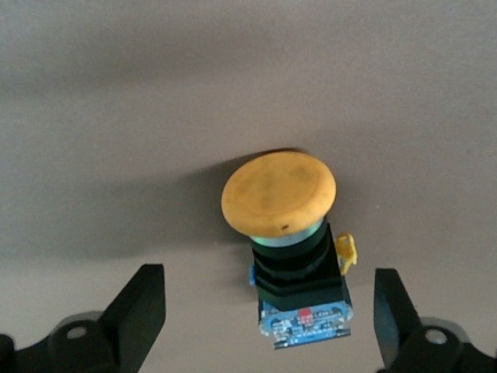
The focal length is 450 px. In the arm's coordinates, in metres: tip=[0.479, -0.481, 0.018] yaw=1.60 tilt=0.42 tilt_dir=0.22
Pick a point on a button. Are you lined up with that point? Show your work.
Button: pixel (288, 253)
Spot straight below the gripper: (268, 300)
Gap right in the picture ≈ 0.008 m
Gap up in the picture ≈ 0.026 m
Picture right, in the arm's axes = (cos(yaw), sin(yaw)) = (cos(1.60), sin(1.60)) = (-0.029, 1.000)
Picture up, in the arm's axes = (-sin(yaw), cos(yaw)) = (-1.000, -0.029)
Move = gap right × picture right + gap up × picture up = 0.008 × (-0.029, 1.000) + 0.026 × (-1.000, -0.029) = (-0.026, 0.007) m
New position = tip + move = (0.479, -0.481) + (-0.026, 0.007) = (0.453, -0.474) m
Length of the move = √((-0.026)² + 0.007²) = 0.027 m
Lined up (within 0.02 m)? 0.027 ≥ 0.02, so no
